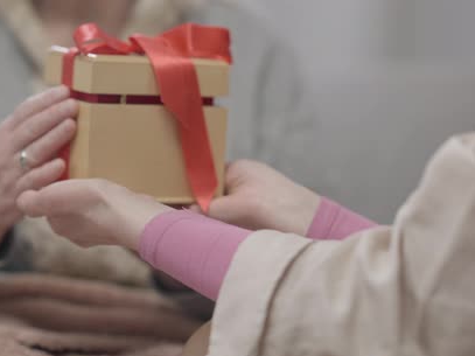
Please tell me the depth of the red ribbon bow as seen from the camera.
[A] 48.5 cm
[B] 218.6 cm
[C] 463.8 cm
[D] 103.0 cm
[D] 103.0 cm
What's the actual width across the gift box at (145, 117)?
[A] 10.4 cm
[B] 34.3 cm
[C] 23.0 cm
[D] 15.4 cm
[D] 15.4 cm
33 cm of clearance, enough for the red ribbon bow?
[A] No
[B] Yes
[B] Yes
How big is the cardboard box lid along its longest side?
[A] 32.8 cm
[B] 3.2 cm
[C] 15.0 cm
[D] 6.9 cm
[C] 15.0 cm
